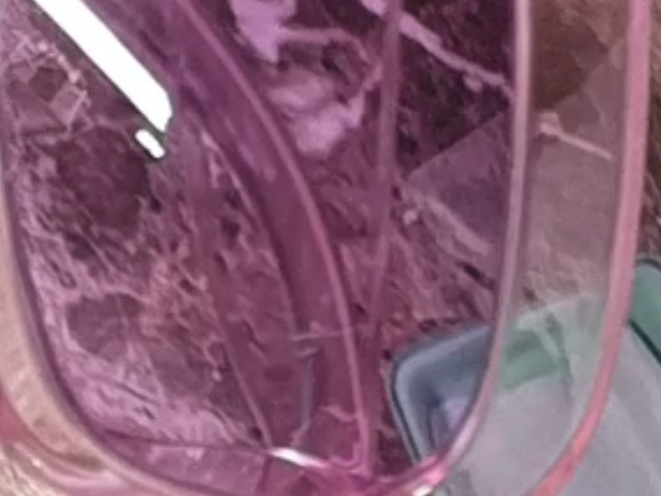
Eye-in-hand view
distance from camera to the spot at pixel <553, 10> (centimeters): 18.5
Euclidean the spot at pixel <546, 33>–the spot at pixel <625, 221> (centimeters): 4.9
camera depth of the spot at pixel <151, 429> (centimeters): 16.8
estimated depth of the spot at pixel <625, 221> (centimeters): 17.4
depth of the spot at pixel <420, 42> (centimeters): 18.4
